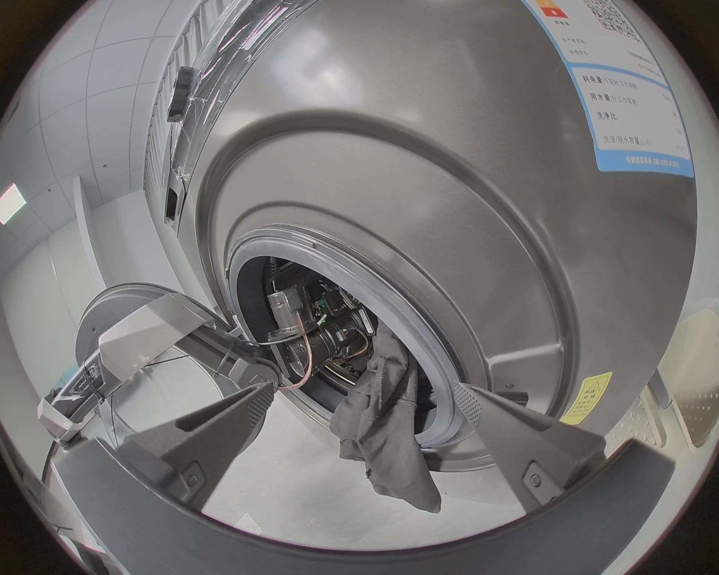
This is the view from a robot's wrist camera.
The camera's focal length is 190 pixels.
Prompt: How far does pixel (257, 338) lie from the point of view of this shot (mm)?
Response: Looks like 294 mm.

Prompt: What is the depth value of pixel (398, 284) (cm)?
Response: About 10.3 cm.

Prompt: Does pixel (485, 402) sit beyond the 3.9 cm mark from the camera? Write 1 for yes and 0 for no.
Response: 1

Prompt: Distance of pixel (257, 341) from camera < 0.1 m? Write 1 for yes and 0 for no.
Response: 0

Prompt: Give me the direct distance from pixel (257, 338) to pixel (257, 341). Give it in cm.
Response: Straight line: 1.0 cm.

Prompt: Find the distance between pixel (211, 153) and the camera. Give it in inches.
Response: Around 4.5 in.

